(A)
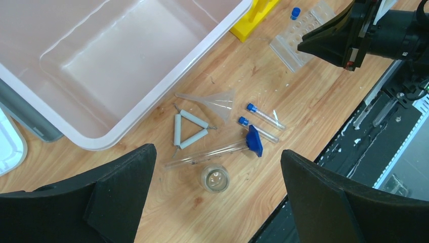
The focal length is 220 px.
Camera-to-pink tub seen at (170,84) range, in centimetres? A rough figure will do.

25

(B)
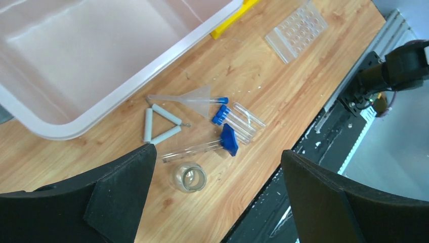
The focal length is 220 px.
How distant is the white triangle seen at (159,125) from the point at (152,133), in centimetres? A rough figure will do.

2

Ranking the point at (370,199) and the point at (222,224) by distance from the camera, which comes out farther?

point at (222,224)

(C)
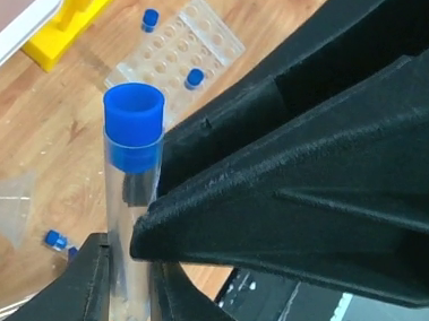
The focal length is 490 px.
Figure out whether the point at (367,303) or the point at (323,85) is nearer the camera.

point at (323,85)

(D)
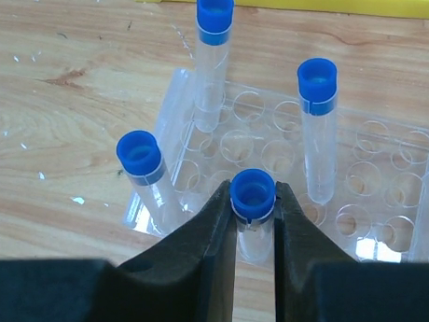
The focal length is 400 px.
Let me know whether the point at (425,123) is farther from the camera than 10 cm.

yes

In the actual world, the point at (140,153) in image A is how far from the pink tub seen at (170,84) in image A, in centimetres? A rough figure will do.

14

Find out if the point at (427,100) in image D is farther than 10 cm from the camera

yes

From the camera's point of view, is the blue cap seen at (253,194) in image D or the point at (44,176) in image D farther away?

point at (44,176) in image D

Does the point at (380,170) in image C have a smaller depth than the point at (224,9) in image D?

yes

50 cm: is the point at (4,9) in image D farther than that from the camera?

no

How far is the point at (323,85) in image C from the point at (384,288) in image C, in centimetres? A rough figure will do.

5

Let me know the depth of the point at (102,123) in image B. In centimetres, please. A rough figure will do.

33

